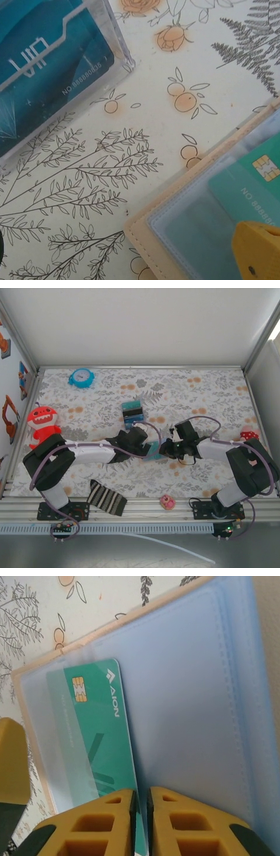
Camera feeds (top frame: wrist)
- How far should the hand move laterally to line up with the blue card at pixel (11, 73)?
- left by 5.3 cm
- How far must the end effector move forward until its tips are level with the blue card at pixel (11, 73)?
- about 5.3 cm
